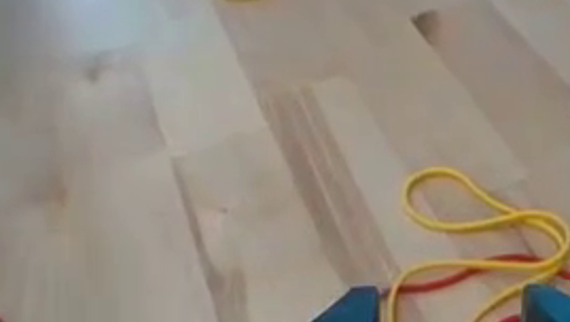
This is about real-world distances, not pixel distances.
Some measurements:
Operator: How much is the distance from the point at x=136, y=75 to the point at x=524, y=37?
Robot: 20.0 centimetres
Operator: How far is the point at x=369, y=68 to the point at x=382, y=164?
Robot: 6.7 centimetres
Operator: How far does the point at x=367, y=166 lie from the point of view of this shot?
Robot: 29.9 centimetres
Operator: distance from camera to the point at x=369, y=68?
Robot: 34.5 centimetres
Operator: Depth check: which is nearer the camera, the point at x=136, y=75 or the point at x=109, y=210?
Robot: the point at x=109, y=210
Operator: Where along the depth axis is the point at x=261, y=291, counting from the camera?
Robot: 26.1 centimetres
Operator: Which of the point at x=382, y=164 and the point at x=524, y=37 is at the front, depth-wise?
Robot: the point at x=382, y=164
